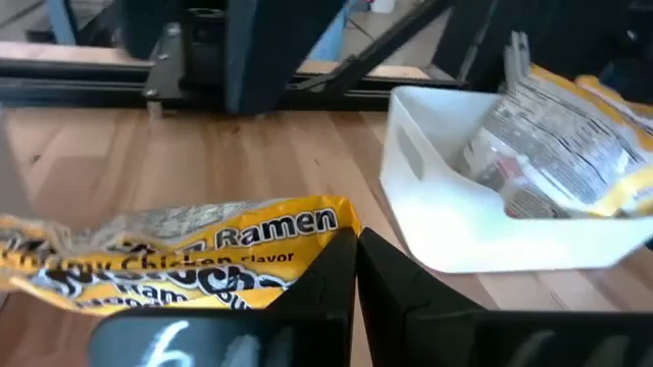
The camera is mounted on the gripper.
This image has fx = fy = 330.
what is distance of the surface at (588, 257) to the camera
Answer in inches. 9.8 inches
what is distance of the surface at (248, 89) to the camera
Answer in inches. 3.3 inches
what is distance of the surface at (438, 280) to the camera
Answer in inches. 2.7 inches
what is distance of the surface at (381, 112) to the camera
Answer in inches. 17.1 inches
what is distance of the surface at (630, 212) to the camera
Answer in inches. 8.8 inches
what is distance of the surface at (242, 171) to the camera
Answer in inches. 11.5 inches
